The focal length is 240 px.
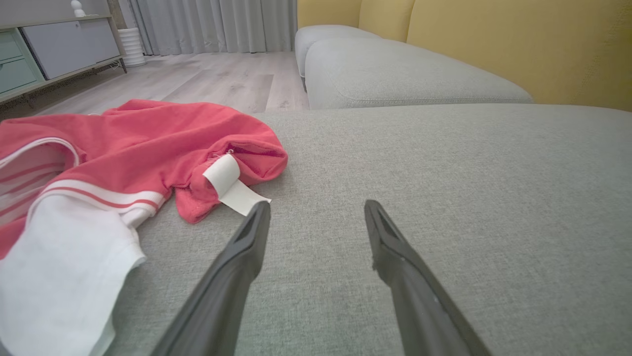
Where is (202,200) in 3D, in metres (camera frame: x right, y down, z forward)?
(-0.090, 0.008, 0.188)

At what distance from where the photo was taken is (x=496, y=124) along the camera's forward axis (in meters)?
0.315

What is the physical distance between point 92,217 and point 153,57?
146.31 inches

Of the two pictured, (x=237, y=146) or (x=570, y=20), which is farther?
(x=570, y=20)

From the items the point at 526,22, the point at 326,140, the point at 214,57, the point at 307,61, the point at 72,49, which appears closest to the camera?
the point at 326,140

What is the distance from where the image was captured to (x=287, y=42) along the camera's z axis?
3191 millimetres

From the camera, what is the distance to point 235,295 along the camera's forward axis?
7.0 centimetres

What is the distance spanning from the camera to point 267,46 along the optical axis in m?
3.192

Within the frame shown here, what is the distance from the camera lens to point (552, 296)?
5.46 inches

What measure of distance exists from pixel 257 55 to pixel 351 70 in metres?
2.783

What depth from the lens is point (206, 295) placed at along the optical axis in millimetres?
64

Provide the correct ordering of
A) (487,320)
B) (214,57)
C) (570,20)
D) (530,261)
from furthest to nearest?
(214,57)
(570,20)
(530,261)
(487,320)

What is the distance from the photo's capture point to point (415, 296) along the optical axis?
6.6cm

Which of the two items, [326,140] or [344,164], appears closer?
[344,164]

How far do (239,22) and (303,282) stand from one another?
368.9cm

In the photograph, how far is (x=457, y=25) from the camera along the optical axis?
3.203 ft

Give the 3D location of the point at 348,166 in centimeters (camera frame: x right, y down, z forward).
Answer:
(3.1, -2.3, 23.5)

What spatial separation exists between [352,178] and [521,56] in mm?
848

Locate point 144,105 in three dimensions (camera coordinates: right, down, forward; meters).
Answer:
(-0.222, -0.108, 0.303)

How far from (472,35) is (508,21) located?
0.542ft

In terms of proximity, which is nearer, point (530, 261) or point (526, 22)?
point (530, 261)

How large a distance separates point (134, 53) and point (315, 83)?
8.626 ft

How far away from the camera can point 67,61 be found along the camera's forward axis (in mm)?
1608
